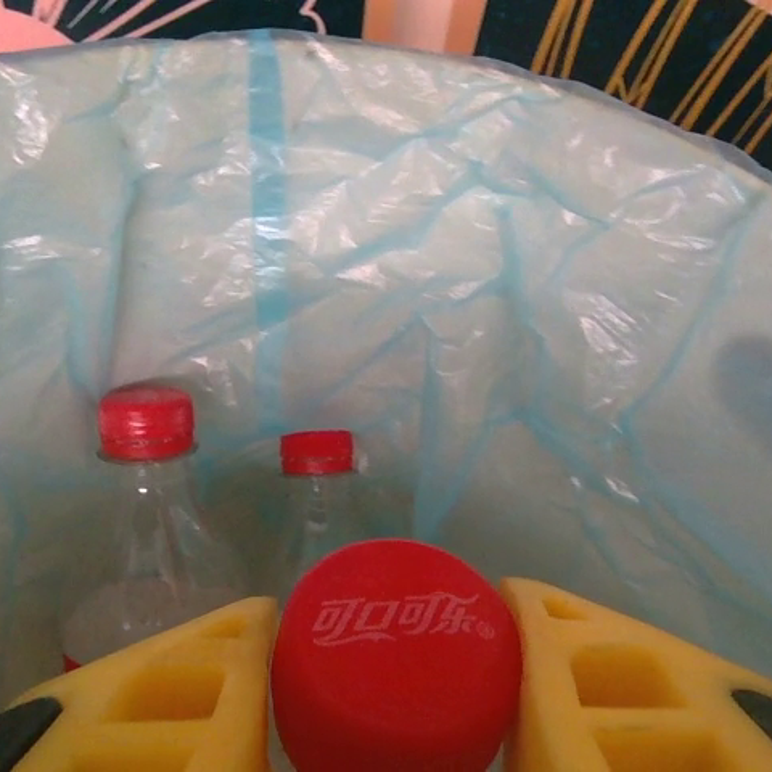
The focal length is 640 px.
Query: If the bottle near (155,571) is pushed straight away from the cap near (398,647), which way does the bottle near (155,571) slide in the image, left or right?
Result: left
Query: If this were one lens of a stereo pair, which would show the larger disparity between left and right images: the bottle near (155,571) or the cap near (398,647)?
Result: the cap
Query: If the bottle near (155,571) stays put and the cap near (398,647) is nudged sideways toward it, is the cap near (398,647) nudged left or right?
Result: left
